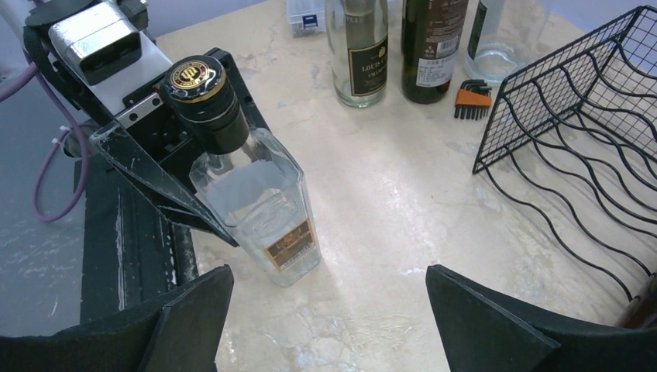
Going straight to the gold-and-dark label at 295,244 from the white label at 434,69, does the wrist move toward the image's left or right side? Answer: left
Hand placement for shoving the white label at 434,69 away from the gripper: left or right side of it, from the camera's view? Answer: left
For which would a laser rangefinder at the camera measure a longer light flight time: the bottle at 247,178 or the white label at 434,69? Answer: the white label
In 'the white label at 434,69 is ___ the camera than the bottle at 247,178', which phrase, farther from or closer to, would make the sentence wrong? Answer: closer to
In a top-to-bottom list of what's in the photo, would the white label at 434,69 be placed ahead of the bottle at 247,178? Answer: yes
